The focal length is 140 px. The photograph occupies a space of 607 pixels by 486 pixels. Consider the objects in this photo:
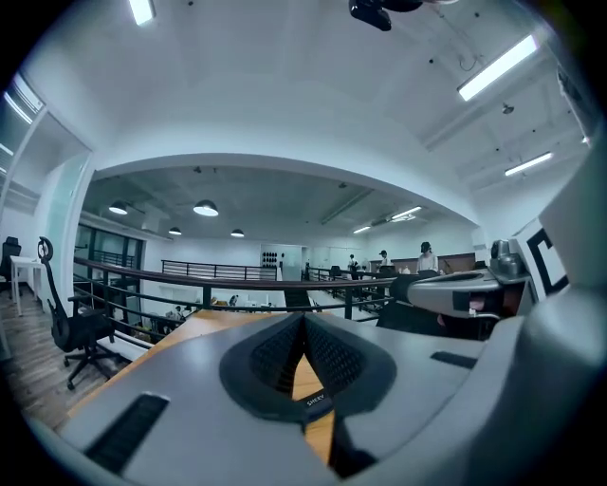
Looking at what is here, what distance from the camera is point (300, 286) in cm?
116.6

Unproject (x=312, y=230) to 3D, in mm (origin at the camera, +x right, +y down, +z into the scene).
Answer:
(390, -457, 5255)

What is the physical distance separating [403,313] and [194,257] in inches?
236.15

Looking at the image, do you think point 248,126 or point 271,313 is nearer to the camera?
point 271,313

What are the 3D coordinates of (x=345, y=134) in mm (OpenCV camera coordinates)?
(556, -1377, 1529)

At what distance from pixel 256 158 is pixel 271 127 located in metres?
0.449

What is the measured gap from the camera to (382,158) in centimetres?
163.5

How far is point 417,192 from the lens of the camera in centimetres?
172.7

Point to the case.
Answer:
(316, 400)

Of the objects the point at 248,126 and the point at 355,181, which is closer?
the point at 248,126

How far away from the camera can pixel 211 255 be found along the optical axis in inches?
188.14

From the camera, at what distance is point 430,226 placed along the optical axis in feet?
11.836

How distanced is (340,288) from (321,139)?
1608mm

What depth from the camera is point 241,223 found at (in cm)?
490.4

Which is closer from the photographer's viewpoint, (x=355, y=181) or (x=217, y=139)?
(x=217, y=139)

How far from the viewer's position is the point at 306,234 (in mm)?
5211

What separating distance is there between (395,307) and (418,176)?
2232 mm

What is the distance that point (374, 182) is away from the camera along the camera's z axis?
5.189ft
